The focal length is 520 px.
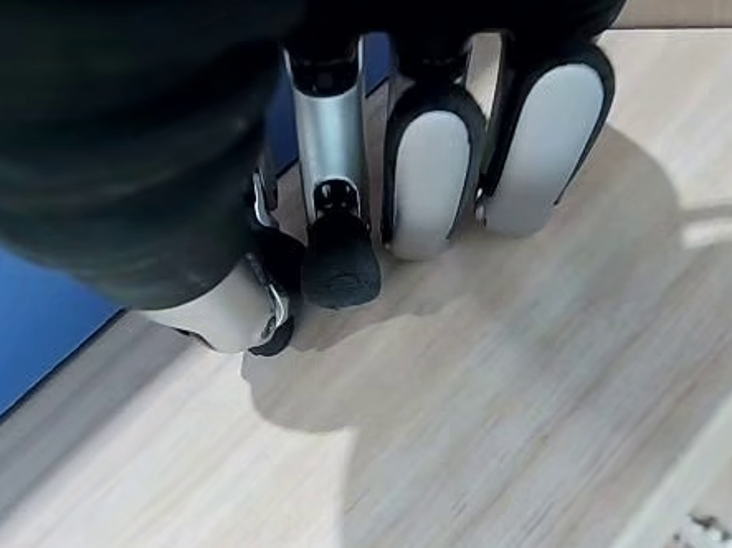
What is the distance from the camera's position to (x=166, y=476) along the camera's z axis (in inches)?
4.78

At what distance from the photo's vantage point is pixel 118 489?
12.4cm

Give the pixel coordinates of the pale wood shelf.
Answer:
[476,428]

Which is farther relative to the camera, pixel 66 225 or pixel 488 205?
pixel 488 205

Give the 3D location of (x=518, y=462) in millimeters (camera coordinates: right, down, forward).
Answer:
(28, 35, 98)

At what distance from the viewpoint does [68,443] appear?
14.0 centimetres

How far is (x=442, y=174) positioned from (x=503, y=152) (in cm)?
1.3

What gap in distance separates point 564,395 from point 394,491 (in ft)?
0.123

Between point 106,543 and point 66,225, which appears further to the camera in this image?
point 106,543

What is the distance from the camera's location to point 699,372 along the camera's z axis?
0.098 metres

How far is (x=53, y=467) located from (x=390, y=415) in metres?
0.098

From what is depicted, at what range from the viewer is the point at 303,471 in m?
0.110

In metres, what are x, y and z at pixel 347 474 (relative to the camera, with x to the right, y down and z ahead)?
(-0.004, 0.041, 0.106)

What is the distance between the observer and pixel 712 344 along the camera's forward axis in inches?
3.96

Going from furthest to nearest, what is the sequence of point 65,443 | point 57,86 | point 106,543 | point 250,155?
point 65,443
point 106,543
point 250,155
point 57,86

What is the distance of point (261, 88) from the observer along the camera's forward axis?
6.5 centimetres

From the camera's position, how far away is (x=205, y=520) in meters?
0.110
